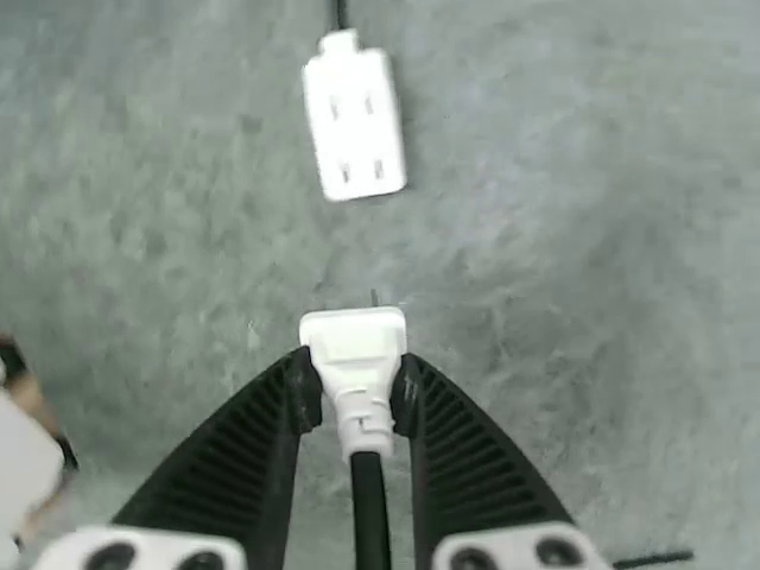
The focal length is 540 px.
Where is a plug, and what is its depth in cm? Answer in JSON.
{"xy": [353, 339], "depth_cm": 13.1}
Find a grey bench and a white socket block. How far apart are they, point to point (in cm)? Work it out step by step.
Grey bench: pixel (570, 238), depth ≈ 24.1 cm
White socket block: pixel (354, 116), depth ≈ 20.4 cm
Offset across the image ≈ 10.4 cm
Depth offset = 24.1 - 20.4 = 3.7 cm
Distance = sqrt(offset across the image^2 + depth offset^2) = sqrt(10.4^2 + 3.7^2) = 11.0 cm
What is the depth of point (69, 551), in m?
0.072
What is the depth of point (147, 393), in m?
0.240
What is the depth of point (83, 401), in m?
0.237
